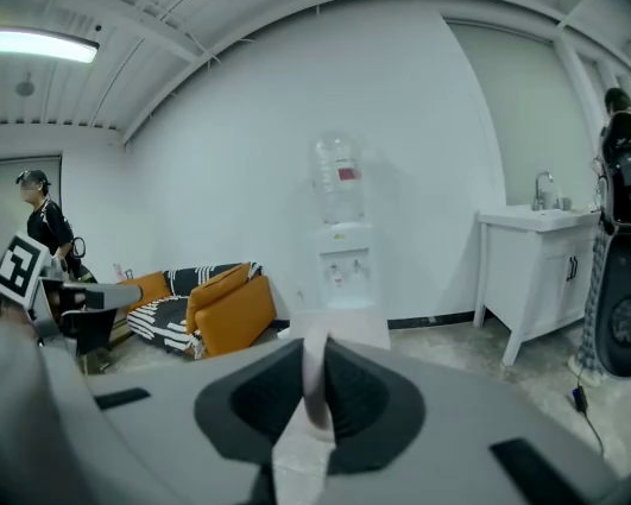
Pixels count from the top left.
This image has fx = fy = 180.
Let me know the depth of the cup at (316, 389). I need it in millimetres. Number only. 100
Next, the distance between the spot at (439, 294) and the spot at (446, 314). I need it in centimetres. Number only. 18.6
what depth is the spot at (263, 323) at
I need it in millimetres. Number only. 1330
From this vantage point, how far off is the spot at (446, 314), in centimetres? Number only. 111.3
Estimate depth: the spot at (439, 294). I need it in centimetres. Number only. 110.0
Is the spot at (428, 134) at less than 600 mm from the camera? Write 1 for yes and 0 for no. 0
